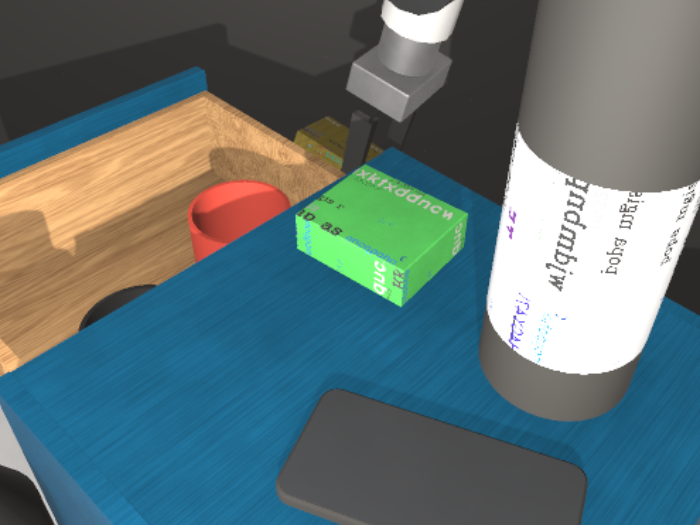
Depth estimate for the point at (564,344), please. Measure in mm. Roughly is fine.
around 365 mm

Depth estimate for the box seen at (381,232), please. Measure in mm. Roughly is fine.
around 471 mm

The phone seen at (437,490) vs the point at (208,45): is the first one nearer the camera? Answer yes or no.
yes

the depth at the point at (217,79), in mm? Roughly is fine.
around 1058 mm

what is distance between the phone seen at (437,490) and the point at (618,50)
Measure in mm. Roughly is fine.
around 219 mm

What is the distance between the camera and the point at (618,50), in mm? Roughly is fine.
around 263 mm

